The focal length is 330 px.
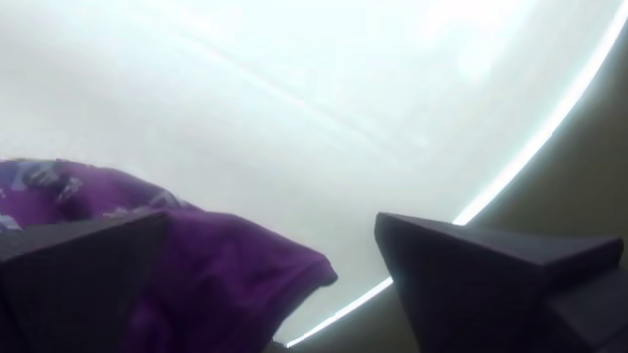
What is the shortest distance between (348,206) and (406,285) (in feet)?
1.415

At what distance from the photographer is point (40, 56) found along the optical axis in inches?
13.22

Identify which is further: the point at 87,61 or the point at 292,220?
the point at 292,220

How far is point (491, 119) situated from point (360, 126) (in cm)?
20.3

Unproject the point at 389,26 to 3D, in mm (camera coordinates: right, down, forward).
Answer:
(92, -171, 354)

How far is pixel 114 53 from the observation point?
35.1cm

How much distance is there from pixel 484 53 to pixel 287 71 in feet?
0.853

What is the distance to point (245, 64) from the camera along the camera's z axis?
0.375m

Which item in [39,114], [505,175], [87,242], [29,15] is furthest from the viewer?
[505,175]

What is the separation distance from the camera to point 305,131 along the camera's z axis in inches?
17.13

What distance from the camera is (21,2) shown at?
11.08 inches

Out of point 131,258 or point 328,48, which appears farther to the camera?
point 328,48

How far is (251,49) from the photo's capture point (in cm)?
36.5

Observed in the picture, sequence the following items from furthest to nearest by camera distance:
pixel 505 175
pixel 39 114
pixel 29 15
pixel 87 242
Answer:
1. pixel 505 175
2. pixel 39 114
3. pixel 29 15
4. pixel 87 242

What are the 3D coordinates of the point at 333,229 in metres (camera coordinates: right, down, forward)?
(0.034, 0.088, 0.550)

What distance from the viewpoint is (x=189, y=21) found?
0.338 metres

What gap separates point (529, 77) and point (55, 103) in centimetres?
70.6

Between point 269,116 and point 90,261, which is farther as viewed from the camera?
point 269,116

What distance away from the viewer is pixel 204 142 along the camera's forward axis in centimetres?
43.9

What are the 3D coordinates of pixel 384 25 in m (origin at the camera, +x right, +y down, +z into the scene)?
(0.086, -0.172, 0.353)

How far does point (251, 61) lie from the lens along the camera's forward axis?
37.4 cm

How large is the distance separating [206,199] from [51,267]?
46.8 centimetres

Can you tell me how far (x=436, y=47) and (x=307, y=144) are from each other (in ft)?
0.696
